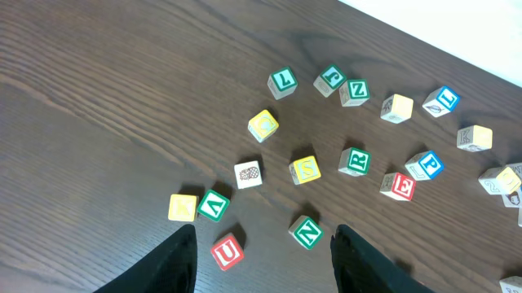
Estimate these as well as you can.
<question>What left-right shift would put the TCP in line with the green block at [213, 207]?
[1] right by 6.0 centimeters [2] left by 6.0 centimeters</question>
<answer>2</answer>
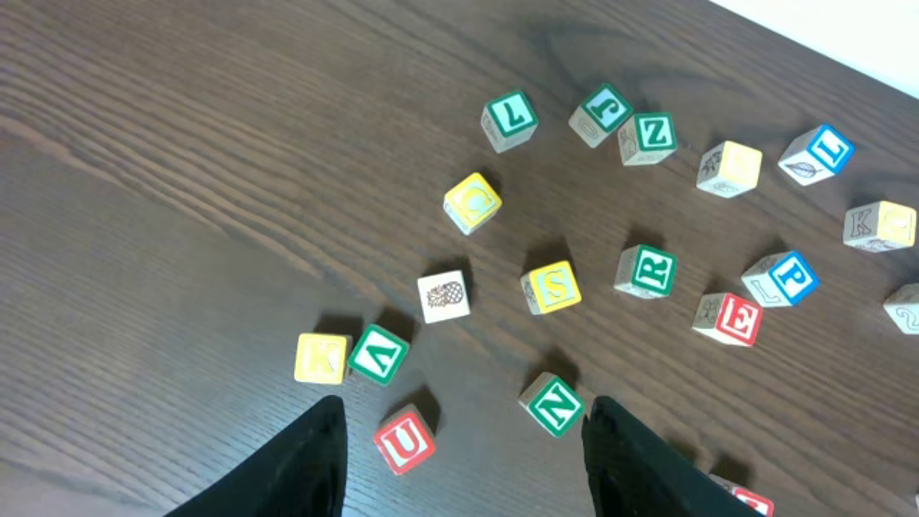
<question>What left-right shift would put the TCP in line with the block at [814, 158]?
[1] left by 26.7 centimeters [2] right by 26.7 centimeters</question>
<answer>2</answer>
